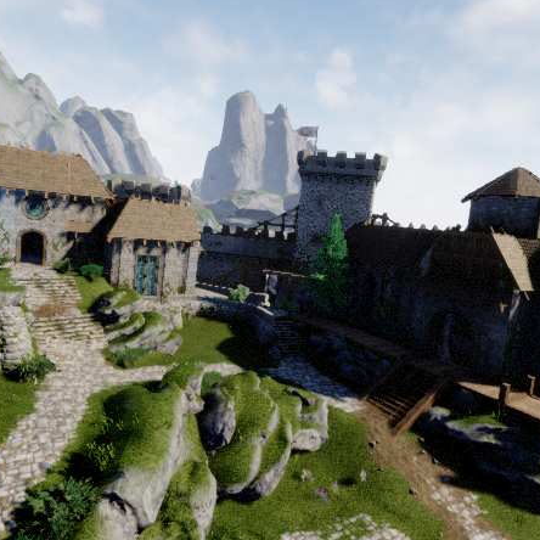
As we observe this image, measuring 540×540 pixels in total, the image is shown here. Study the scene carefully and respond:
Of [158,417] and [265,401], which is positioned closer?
[158,417]

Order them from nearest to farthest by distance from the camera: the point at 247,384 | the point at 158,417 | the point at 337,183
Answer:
the point at 158,417
the point at 247,384
the point at 337,183

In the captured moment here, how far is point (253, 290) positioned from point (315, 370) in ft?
91.5

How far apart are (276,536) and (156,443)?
6.12 meters

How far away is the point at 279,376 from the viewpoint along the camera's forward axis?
2712 centimetres

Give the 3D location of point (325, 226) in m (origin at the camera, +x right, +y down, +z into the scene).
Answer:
(7.52, -6.16, 55.00)

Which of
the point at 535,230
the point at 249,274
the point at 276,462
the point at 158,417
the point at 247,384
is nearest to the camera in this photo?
the point at 158,417

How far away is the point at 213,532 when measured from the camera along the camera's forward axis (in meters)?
15.8

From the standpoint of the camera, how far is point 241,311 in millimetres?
36018

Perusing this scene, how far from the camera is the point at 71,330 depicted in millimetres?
24433

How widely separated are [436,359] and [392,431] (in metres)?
8.11

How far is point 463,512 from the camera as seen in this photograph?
19.2 metres

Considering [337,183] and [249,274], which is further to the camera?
[249,274]

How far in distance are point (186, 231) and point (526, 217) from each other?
26983mm

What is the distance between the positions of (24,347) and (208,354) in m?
12.7

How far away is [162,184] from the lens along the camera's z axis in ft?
182

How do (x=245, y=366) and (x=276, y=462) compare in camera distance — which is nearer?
(x=276, y=462)

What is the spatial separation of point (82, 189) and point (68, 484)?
24.4 meters

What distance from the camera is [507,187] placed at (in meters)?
28.1

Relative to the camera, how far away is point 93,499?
12.8 metres

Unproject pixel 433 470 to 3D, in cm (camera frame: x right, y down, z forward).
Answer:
(811, 1001, 2096)

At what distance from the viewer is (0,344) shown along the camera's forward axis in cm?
1935

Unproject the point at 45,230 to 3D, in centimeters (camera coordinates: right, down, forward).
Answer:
(-1806, -318, 2972)
